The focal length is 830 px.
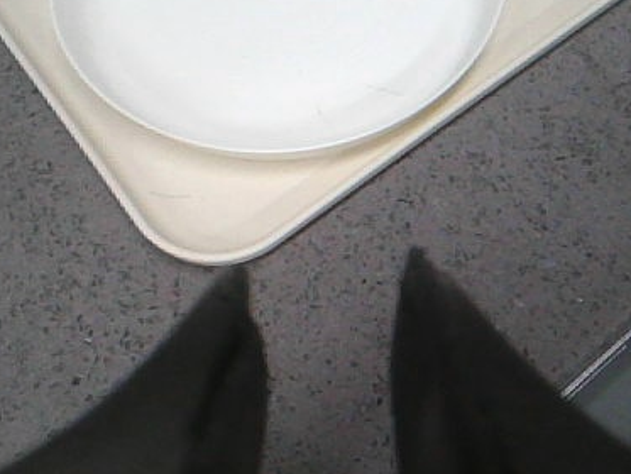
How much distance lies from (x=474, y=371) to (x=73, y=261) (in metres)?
0.23

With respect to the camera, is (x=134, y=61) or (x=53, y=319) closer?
(x=53, y=319)

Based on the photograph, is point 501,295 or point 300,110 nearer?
point 501,295

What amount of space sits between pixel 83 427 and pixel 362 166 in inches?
9.06

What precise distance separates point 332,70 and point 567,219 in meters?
0.10

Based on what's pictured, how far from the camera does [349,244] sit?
295mm

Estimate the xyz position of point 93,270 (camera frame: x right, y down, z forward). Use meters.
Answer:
(-0.077, 0.011, 0.296)

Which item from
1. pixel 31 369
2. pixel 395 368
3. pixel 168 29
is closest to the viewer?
pixel 395 368

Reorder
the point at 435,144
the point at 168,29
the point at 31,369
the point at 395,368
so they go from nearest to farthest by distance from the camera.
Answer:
the point at 395,368
the point at 31,369
the point at 435,144
the point at 168,29

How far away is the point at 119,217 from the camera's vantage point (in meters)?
0.30

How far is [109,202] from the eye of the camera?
1.007 feet

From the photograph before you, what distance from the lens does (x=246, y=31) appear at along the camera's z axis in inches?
13.04

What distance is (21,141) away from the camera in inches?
12.61

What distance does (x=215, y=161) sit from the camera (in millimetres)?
310

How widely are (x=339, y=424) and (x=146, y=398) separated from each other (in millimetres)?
192

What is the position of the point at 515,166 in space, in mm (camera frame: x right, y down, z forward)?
(74, -26, 304)

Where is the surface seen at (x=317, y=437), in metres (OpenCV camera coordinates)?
(0.001, 0.062, 0.269)

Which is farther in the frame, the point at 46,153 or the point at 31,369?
the point at 46,153

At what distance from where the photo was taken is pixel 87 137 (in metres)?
0.31

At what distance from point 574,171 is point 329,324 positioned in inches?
4.18

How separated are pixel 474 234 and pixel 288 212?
67 millimetres

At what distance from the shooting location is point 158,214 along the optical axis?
302 millimetres

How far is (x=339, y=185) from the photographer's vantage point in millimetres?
298
